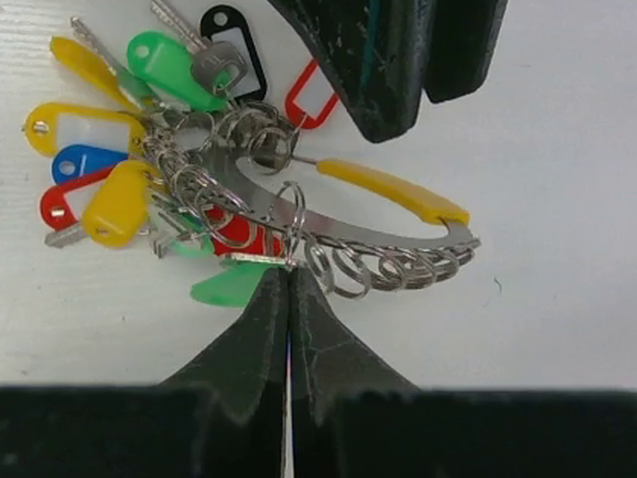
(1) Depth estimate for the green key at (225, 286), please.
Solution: 27.2 cm
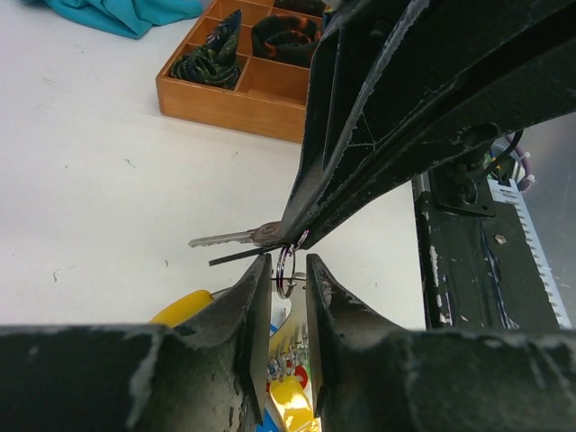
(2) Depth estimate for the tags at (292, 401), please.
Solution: 23.9 cm
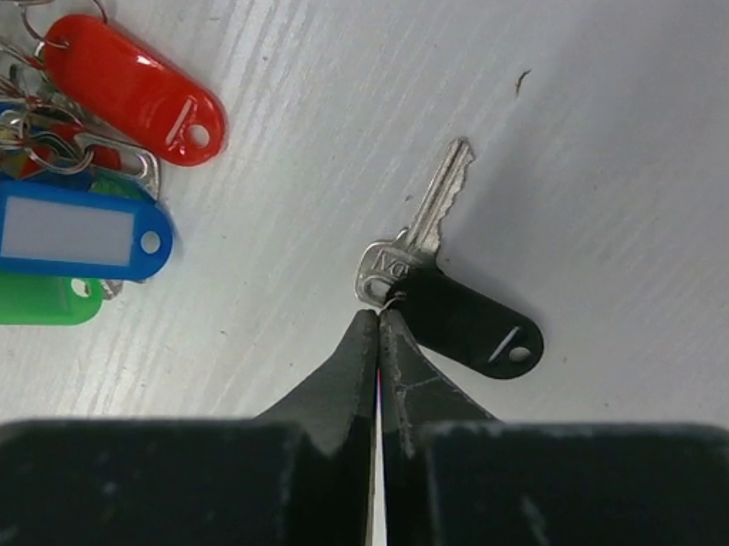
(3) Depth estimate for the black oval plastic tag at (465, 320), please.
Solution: 15.4 cm
